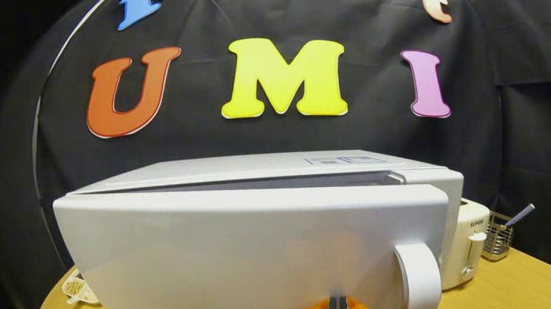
**Question:** Is the spot at pixel (x=284, y=52) or the white toaster seen at (x=472, y=242) the nearer one?
**Answer:** Looks like the white toaster seen at (x=472, y=242).

**Question:** depth from camera for the spot at pixel (x=533, y=290)
(Unit: cm)
**Answer:** 14.4 cm from the camera.

**Question:** Give an estimate of the distance between the white toaster seen at (x=472, y=242) and the spot at pixel (x=477, y=185). (Unit: cm)
**Answer:** Around 56.9 cm, point to point.

**Question:** Estimate how far from the lens the spot at pixel (x=521, y=149) is. (Unit: cm)
**Answer:** That's 53.0 cm.

**Question:** i need the depth for the spot at pixel (x=477, y=185)
(Unit: cm)
**Answer:** Roughly 59.9 cm from the viewpoint.

**Question:** How far is it from the spot at pixel (x=533, y=290) over to the spot at pixel (x=284, y=52)? (Unit: cm)
**Answer:** It's about 85.9 cm.

**Question:** Is the spot at pixel (x=478, y=151) farther from the camera than the spot at pixel (x=449, y=177), or is it the other way around?
**Answer:** That's the spot at pixel (x=478, y=151).

**Question:** Tell me if the spot at pixel (x=446, y=131) is beyond 40 cm from the camera. Reply YES or NO.
**Answer:** YES

